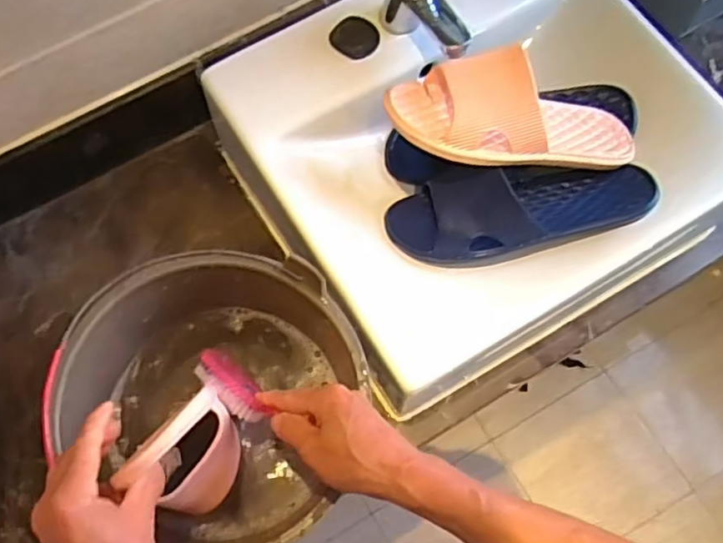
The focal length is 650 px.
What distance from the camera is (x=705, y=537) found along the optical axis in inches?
49.94

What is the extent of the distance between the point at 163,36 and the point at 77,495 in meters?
0.525

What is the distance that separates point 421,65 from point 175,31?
0.275 meters

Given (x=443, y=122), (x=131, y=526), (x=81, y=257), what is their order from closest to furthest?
(x=131, y=526)
(x=443, y=122)
(x=81, y=257)

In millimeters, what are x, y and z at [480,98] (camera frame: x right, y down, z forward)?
(111, -161, 644)

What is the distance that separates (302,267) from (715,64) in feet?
1.992

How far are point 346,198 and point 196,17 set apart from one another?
258 millimetres

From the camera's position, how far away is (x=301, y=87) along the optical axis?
71.7 cm

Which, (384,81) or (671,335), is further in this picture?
(671,335)

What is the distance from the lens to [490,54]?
643 mm

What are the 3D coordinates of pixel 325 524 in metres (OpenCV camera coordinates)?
(-0.078, 0.538, 1.329)

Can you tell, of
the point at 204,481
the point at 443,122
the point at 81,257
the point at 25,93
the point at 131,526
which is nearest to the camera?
the point at 131,526

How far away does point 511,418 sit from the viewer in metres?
1.405

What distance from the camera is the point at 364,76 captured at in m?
0.716

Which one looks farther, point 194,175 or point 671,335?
point 671,335

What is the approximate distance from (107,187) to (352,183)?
32.4 cm

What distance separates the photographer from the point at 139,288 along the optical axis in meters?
0.602

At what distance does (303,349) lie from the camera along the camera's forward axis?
2.176 ft

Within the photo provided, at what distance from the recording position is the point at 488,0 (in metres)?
0.804

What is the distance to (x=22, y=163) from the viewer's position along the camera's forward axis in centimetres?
77.9

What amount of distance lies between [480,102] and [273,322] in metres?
0.296

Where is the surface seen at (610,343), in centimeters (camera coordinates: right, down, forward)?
(52.1, 15.7, 139.1)
